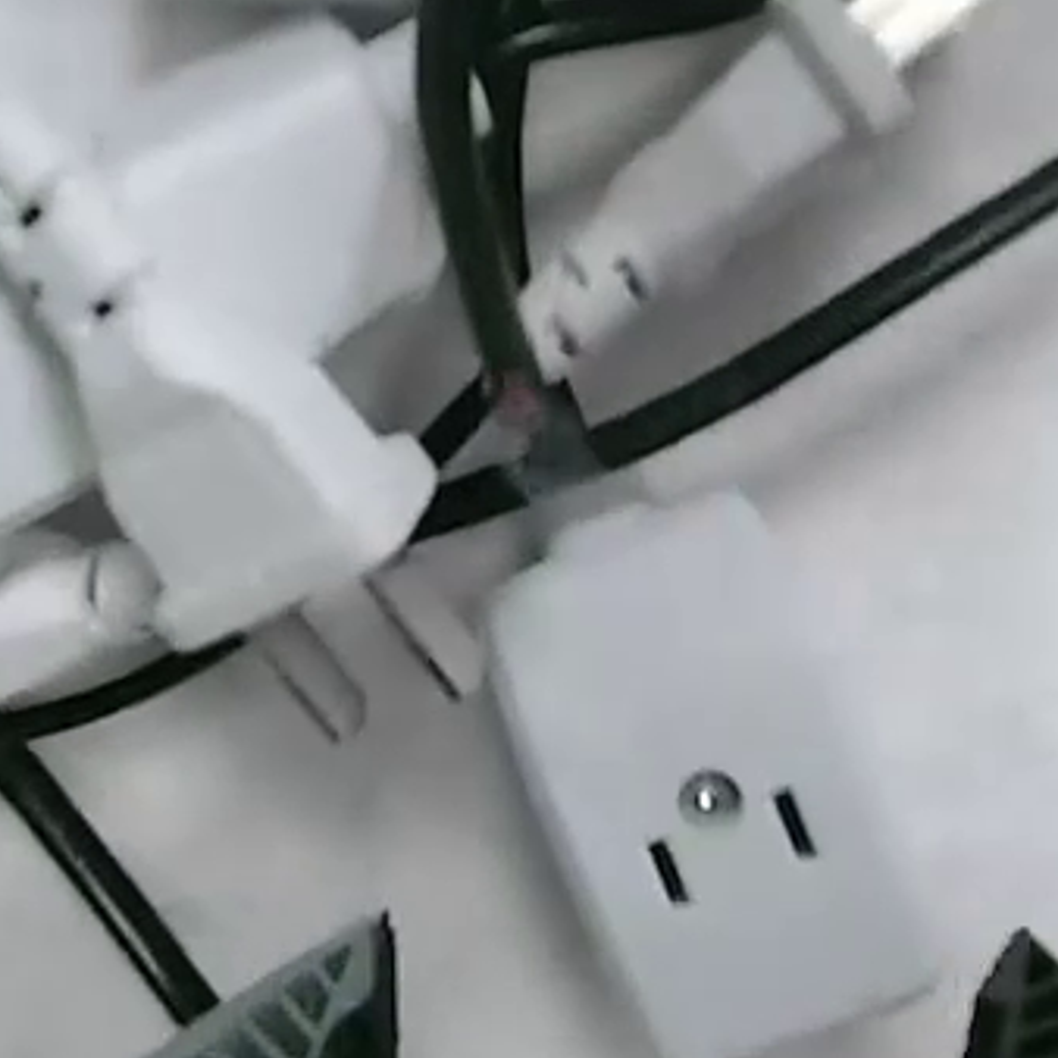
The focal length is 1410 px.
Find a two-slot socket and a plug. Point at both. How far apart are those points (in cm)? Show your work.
Two-slot socket: at (712, 802), depth ≈ 13.2 cm
Plug: at (677, 740), depth ≈ 13.1 cm
Offset in the image plane ≈ 0.7 cm
Depth offset = 13.2 − 13.1 = 0.1 cm
Total distance = √(offset in the image plane² + depth offset²) = √(0.7² + 0.1²) = 0.7 cm
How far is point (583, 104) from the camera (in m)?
0.13
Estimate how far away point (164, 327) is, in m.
0.11
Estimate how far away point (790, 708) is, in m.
0.13
